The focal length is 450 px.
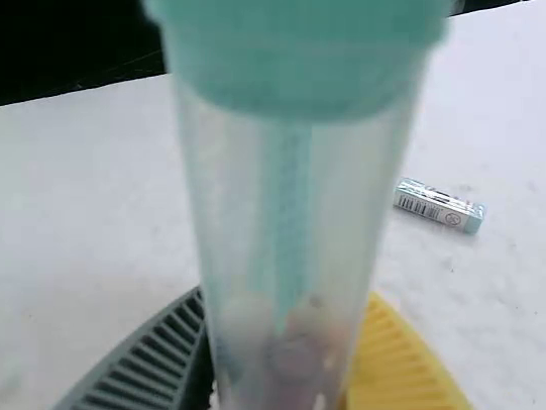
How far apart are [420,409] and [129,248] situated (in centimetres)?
24.2

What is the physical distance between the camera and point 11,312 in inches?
10.75

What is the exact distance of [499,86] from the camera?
444 mm

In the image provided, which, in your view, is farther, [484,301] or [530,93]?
[530,93]

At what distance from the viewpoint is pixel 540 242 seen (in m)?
0.294

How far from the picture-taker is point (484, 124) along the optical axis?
396mm

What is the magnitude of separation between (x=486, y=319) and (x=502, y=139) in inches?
7.21

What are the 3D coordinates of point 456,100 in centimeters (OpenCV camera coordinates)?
(17.0, -9.6, 42.7)

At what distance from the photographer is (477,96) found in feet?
1.417

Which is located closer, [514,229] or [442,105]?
[514,229]

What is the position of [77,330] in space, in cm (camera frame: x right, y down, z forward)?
(-11.3, 7.2, 26.0)

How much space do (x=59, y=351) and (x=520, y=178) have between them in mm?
330

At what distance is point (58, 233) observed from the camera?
1.052ft

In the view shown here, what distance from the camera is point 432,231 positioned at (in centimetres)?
30.6

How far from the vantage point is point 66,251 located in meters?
0.307

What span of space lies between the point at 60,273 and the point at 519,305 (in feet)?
0.914
